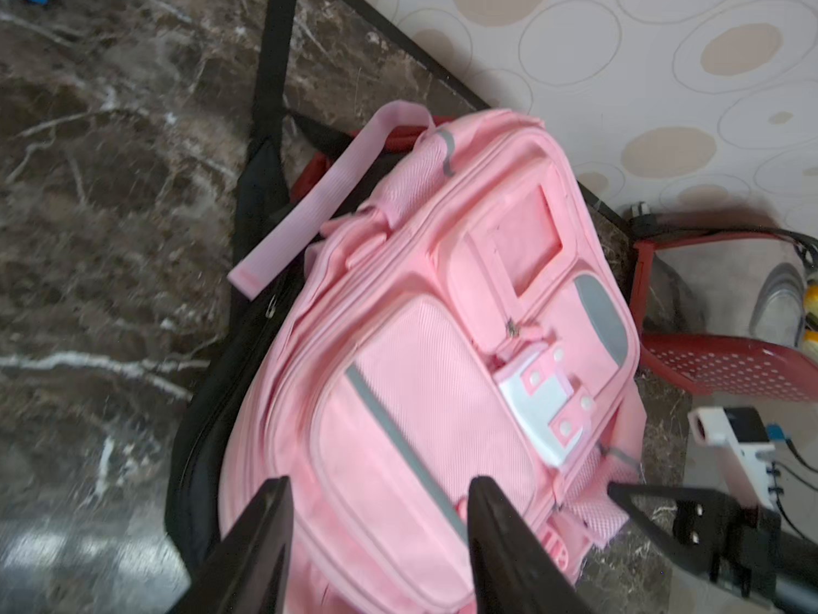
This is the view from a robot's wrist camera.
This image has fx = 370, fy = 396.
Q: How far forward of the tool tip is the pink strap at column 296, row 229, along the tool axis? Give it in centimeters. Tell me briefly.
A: That'd be 21.3 cm.
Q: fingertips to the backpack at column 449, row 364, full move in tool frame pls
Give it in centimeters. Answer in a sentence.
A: Move the gripper 5.5 cm to the right, 9.2 cm down and 16.5 cm forward.
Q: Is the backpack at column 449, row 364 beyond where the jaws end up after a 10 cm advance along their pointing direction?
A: Yep
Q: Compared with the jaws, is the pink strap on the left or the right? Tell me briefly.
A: Left, no doubt.
